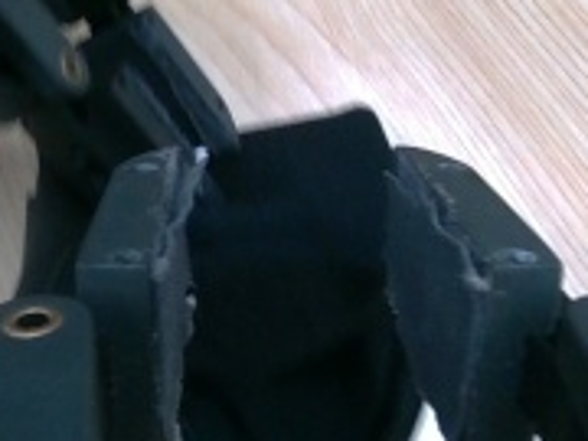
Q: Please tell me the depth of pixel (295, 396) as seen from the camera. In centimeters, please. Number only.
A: 14.8
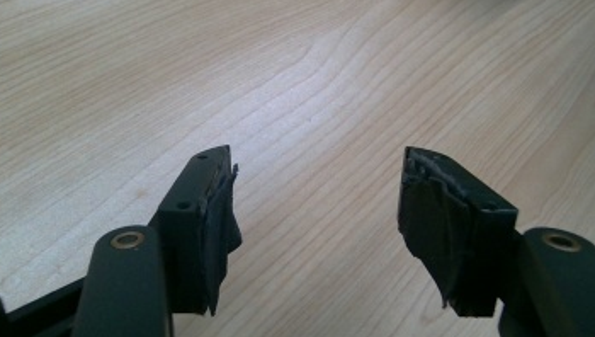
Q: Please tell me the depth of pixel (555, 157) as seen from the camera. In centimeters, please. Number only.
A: 21.3
